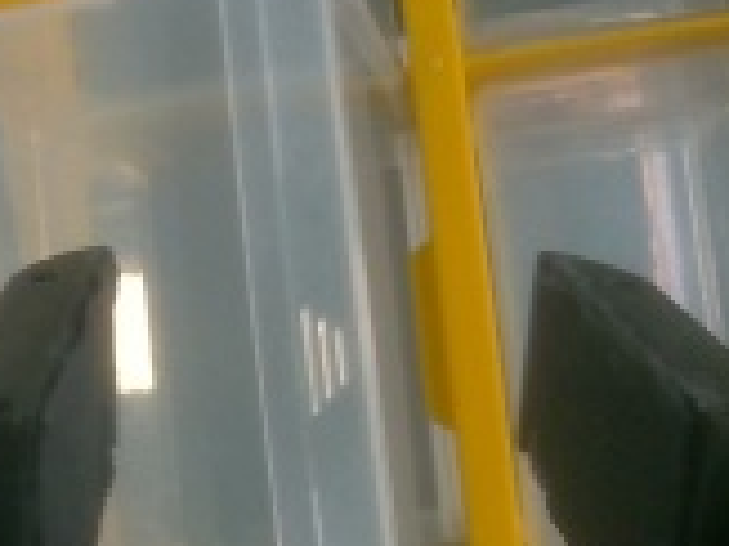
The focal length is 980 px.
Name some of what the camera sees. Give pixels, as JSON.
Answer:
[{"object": "clear drawer", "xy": [185, 369]}]

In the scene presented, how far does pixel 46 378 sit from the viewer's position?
7.7cm

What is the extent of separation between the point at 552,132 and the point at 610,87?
1.6 centimetres

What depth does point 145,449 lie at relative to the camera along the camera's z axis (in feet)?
0.767

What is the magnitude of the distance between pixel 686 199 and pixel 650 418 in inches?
6.36

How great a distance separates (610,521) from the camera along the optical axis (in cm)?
8.4

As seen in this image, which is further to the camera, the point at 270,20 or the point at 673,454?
the point at 270,20

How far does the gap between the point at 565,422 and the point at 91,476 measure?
4.4cm

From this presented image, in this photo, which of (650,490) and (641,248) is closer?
(650,490)

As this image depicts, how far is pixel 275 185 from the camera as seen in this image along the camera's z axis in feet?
0.394

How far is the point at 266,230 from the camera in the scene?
120 mm

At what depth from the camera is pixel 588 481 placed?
0.291ft

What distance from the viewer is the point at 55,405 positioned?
0.076 meters

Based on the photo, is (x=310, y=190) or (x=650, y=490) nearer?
(x=650, y=490)

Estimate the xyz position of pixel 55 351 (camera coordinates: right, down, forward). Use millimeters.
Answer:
(-26, 7, 81)

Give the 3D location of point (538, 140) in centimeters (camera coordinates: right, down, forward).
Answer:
(3.9, -3.1, 23.2)

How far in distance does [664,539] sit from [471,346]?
0.470ft

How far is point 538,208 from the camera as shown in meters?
0.231
